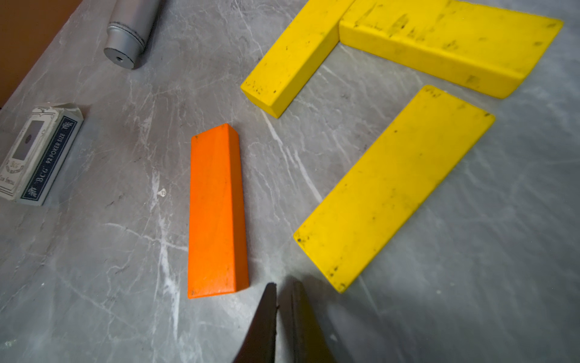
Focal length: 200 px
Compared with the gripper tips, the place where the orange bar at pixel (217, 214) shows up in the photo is higher.
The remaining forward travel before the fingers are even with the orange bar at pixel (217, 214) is 29 millimeters.
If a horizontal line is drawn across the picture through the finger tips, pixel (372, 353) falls below it.
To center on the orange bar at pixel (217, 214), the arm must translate left.
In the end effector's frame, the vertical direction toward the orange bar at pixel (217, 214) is up.
